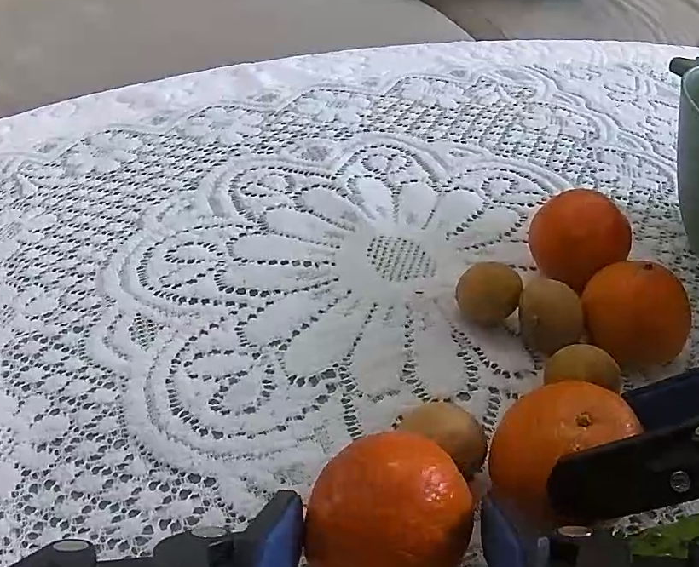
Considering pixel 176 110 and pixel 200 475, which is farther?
pixel 176 110

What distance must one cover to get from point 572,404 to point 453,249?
0.430 ft

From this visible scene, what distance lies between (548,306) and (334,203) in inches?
5.08

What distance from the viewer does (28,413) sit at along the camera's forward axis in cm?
20.8

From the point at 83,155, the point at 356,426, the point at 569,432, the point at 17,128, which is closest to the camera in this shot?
the point at 569,432

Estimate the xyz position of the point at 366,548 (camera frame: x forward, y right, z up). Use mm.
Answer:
(130, 3, -57)

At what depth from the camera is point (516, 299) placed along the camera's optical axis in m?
0.237

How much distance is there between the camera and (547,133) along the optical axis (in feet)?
1.301

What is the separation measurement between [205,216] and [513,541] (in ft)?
0.777

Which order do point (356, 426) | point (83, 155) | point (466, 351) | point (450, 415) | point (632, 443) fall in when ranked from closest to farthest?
point (632, 443) < point (450, 415) < point (356, 426) < point (466, 351) < point (83, 155)

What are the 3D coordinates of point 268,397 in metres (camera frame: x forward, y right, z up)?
(0.218, -0.029, -0.039)

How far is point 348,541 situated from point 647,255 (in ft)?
0.747

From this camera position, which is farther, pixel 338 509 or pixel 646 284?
pixel 646 284

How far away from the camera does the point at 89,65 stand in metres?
0.502

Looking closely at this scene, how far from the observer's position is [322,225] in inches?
11.75

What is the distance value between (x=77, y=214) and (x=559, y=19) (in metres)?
0.590

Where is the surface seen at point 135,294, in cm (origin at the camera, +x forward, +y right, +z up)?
(25.8, -9.0, -0.3)

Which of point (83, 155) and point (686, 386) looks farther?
point (83, 155)

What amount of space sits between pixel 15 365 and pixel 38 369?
12 mm

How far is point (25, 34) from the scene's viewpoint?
577mm

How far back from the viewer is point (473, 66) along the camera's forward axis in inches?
19.26

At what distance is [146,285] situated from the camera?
26.5 centimetres

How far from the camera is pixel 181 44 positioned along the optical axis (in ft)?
1.736
